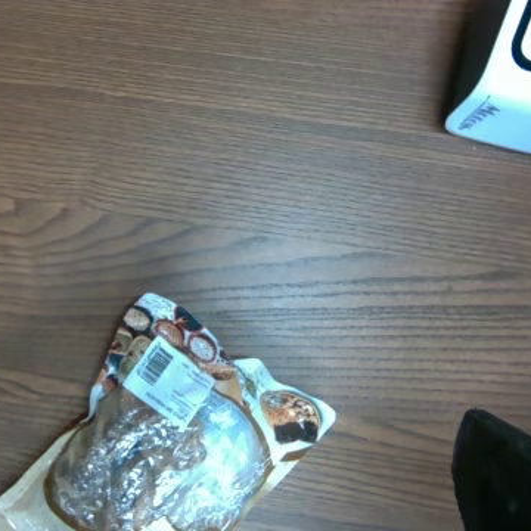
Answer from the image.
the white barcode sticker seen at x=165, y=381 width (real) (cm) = 4.8
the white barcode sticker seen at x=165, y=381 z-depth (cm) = 30.6
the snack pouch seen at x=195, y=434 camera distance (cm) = 30.1
